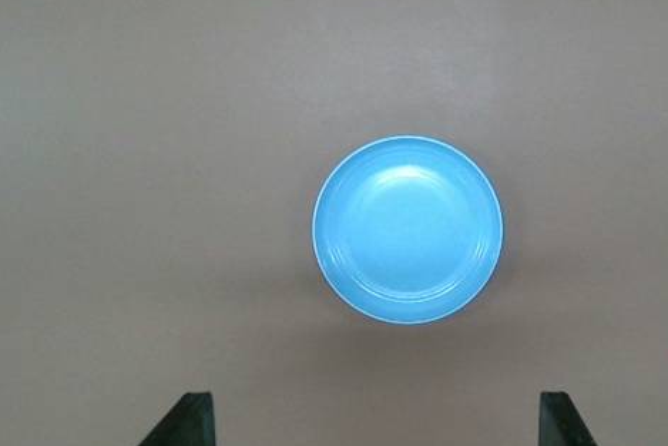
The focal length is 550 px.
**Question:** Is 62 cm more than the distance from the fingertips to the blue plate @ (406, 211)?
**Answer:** yes

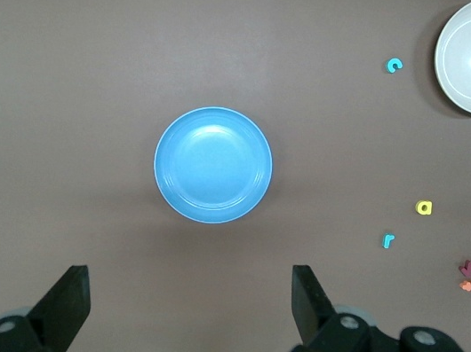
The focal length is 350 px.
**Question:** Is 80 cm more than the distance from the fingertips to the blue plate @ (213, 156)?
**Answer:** yes

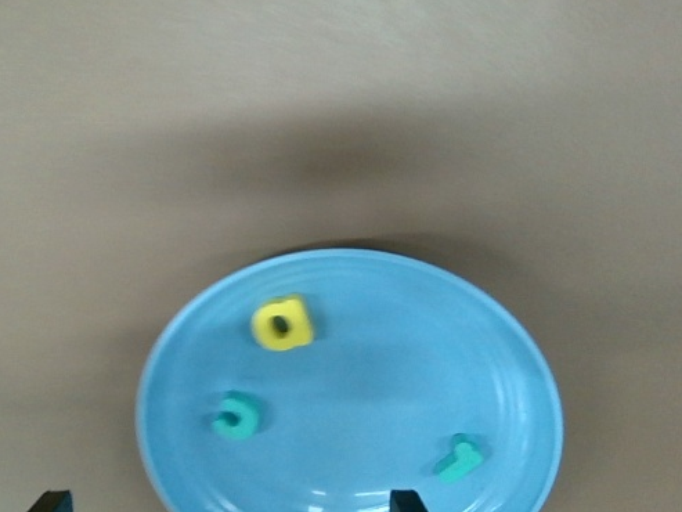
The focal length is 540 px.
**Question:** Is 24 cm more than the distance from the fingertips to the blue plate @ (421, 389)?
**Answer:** yes

